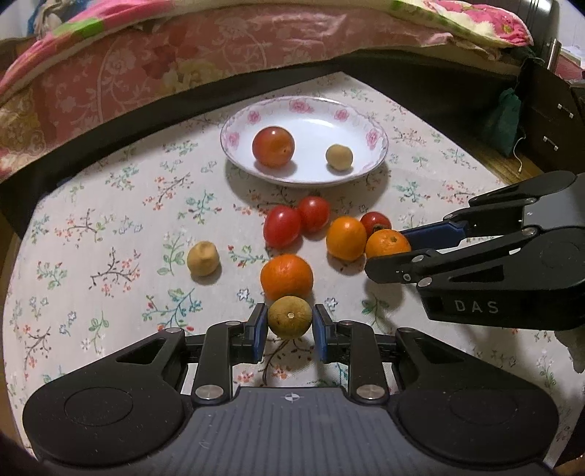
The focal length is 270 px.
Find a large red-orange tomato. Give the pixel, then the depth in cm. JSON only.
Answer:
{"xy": [273, 146], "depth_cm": 25.4}

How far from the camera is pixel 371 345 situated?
0.284ft

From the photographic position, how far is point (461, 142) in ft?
2.983

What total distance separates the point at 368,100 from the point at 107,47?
1.347 ft

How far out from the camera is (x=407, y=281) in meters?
0.151

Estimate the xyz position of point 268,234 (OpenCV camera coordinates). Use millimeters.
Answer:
(-18, -11, 215)

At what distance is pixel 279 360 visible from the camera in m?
0.173

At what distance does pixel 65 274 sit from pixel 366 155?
0.338 meters

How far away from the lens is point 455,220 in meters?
0.160

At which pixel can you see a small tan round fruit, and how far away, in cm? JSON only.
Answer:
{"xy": [339, 156], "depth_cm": 26.5}

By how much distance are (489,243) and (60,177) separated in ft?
1.536

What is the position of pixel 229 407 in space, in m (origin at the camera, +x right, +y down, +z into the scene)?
(-0.015, 0.038, 0.056)

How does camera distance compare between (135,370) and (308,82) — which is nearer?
(135,370)

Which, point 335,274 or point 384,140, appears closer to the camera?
point 335,274

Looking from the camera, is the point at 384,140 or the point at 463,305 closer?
the point at 463,305

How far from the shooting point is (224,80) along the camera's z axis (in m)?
0.333

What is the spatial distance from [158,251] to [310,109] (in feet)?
0.856

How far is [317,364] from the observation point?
0.172 m

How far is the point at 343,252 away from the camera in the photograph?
205 mm

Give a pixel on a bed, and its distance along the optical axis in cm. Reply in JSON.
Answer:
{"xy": [219, 47], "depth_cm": 29.9}

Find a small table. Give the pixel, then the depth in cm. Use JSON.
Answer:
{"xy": [109, 219], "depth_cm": 24.1}
